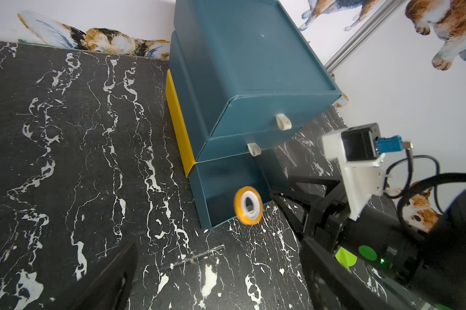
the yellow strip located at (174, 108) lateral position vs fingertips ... left: 8.9cm
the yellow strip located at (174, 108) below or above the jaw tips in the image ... above
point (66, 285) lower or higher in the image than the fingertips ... lower
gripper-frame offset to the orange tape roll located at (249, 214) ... right: 4.7cm, down: 12.5cm and forward: 14.6cm
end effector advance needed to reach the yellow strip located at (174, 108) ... 27.6cm
